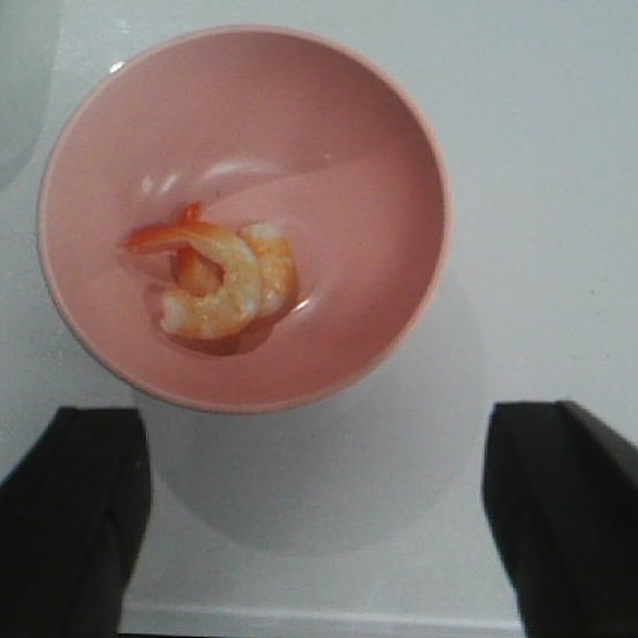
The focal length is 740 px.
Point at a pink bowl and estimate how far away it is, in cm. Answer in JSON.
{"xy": [256, 122], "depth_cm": 29.3}
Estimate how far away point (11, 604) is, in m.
0.07
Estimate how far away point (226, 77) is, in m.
0.28
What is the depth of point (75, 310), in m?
0.24
